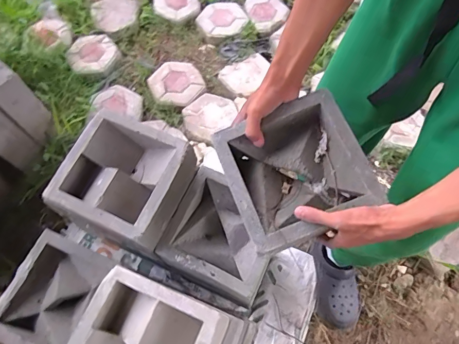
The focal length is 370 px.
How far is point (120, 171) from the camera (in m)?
0.641
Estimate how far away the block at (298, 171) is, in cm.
56.0
